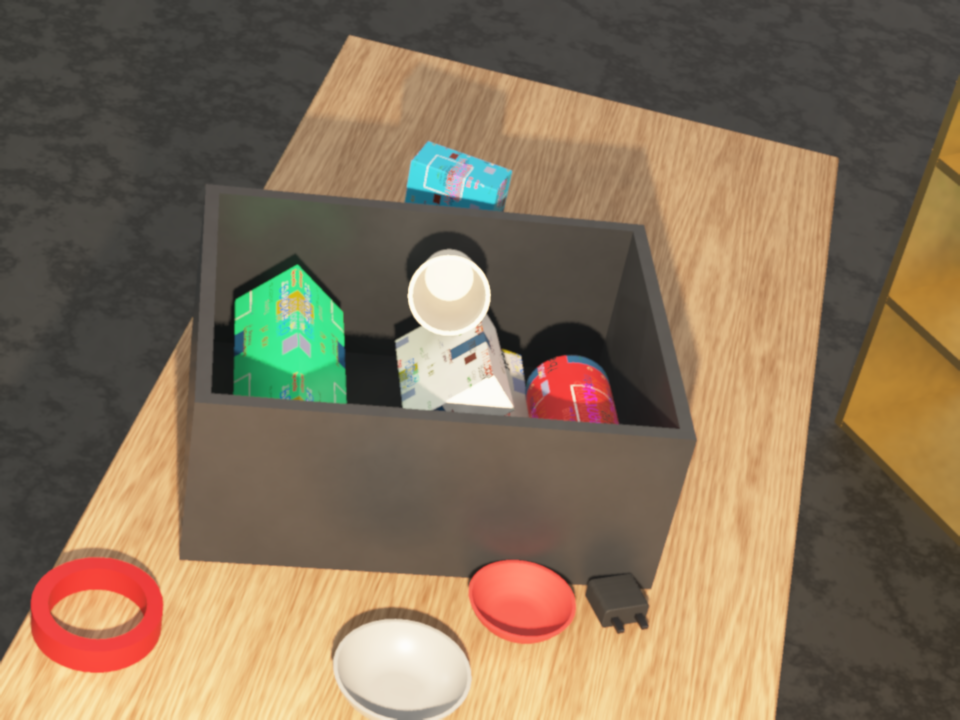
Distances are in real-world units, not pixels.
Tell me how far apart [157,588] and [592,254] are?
0.521m

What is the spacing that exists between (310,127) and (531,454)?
0.713 meters

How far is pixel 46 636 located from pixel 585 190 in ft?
2.907

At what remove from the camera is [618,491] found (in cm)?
162.6

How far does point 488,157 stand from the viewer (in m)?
2.195

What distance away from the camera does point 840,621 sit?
2.675 metres

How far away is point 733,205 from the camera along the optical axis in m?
2.201

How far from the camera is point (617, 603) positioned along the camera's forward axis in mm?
1650

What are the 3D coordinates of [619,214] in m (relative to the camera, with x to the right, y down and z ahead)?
(0.150, -0.157, 2.149)

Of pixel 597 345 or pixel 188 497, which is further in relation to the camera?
pixel 597 345

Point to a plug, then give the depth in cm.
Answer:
[617,602], 165.1 cm

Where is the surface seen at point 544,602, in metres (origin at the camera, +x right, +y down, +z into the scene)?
(0.054, 0.202, 1.656)

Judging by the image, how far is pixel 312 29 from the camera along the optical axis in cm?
368.2

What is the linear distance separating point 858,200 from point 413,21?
2.969ft

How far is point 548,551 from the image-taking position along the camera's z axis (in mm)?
1662

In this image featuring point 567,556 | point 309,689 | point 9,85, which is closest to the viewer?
point 309,689

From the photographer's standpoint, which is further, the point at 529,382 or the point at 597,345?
the point at 597,345

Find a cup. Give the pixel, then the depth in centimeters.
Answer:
[449,293], 178.8 centimeters

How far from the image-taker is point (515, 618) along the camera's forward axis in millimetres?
1641
